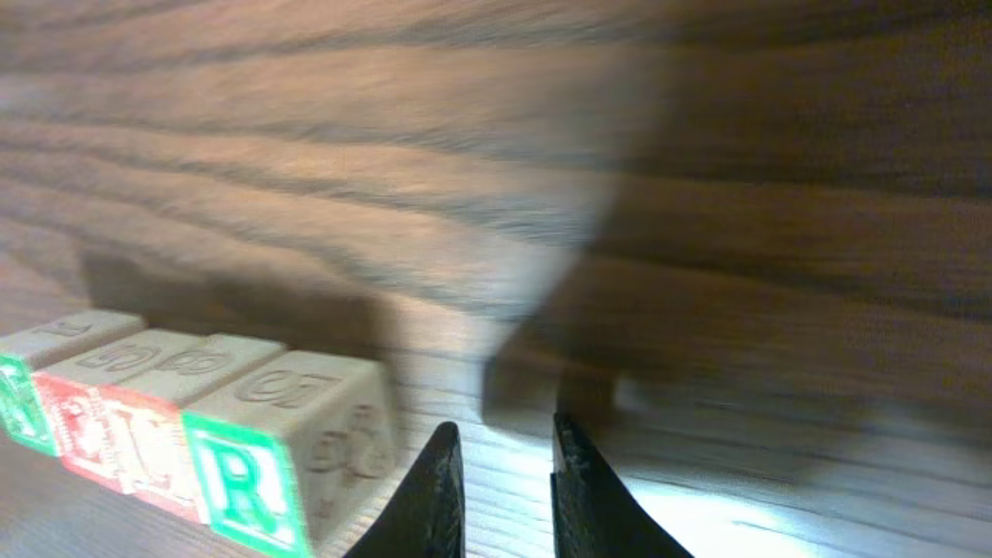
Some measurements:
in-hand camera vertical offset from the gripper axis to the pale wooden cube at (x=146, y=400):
Up by 0.4 cm
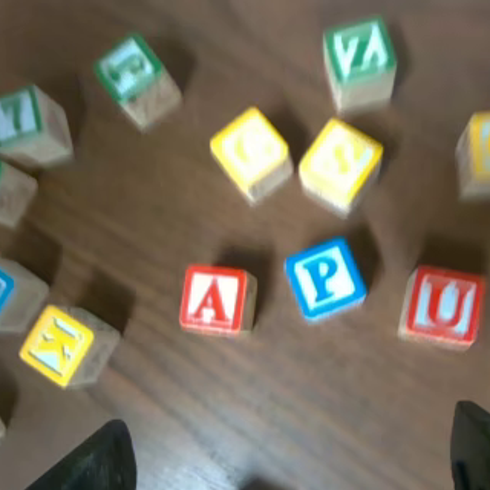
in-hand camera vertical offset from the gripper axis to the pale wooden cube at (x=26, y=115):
Up by 3.8 cm
